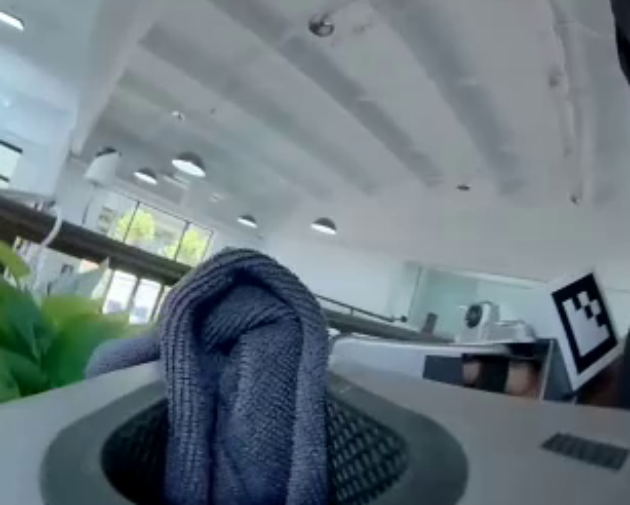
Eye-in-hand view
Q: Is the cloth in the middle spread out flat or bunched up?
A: Folded over and bunched up
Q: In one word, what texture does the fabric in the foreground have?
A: Ribbed
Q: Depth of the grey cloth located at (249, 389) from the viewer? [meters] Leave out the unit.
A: 0.08
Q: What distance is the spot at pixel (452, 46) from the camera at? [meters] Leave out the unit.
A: 2.50
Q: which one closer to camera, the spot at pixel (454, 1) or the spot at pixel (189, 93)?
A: spot at pixel (454, 1)
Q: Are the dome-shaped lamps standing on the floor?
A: No, they hang from the ceiling.
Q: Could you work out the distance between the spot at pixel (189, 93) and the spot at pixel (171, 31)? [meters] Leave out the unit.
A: 1.07
